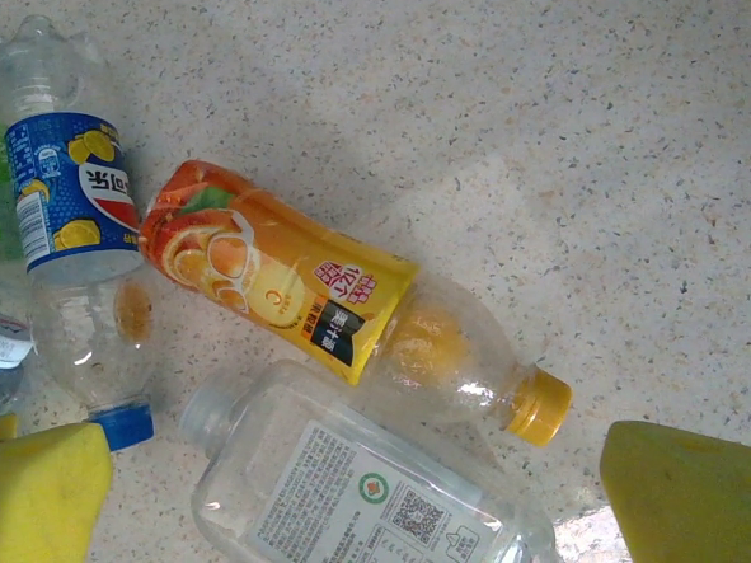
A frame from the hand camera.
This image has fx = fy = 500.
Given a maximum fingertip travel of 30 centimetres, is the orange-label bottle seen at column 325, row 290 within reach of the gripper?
yes

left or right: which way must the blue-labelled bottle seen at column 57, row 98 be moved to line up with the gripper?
right

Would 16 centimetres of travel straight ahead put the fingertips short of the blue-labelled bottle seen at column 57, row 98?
yes

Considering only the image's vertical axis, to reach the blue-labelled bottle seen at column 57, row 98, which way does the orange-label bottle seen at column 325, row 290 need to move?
up

